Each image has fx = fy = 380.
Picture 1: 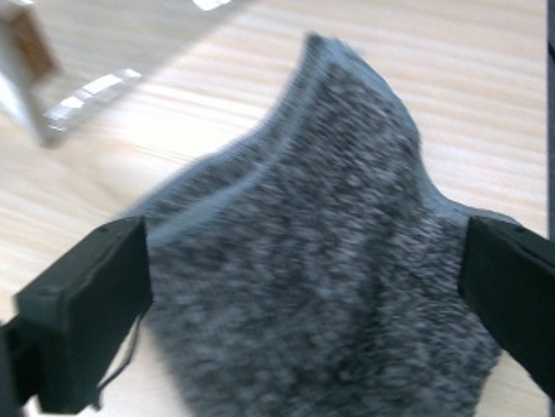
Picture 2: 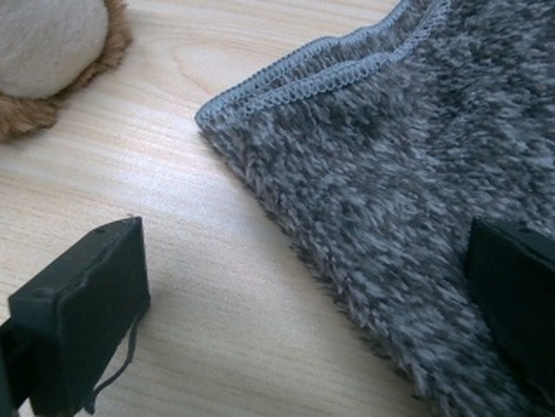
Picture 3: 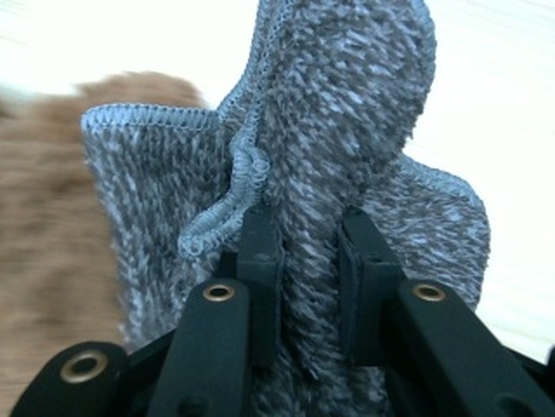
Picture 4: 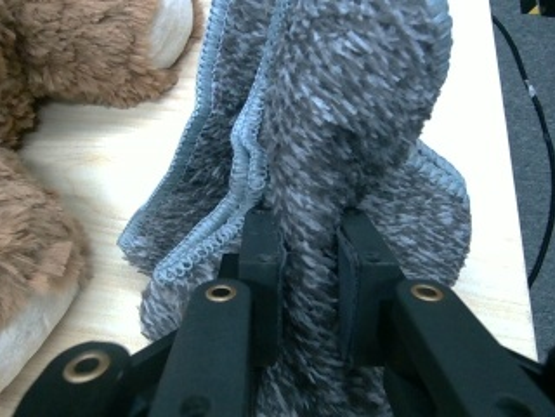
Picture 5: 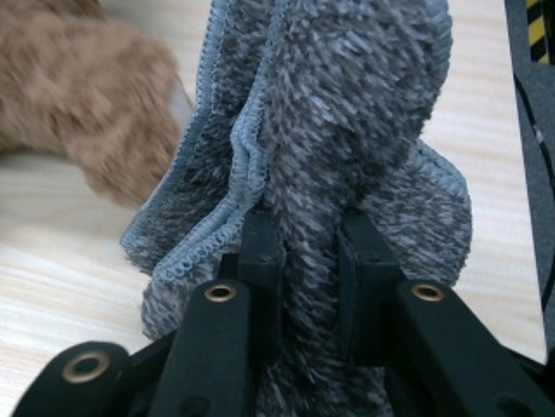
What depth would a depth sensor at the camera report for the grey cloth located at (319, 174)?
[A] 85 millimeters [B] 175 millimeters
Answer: A
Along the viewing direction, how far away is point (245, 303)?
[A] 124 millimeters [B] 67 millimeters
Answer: B
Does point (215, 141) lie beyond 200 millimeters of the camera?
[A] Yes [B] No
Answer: B
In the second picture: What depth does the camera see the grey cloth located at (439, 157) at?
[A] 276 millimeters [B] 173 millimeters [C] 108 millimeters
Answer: C
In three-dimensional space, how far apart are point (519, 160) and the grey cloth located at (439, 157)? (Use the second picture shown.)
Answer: 19 millimeters
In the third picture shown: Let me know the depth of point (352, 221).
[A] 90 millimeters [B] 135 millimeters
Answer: A
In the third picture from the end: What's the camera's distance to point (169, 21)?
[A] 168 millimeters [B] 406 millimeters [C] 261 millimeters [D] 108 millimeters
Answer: C
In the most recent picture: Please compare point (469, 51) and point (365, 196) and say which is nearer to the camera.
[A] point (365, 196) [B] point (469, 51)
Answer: A
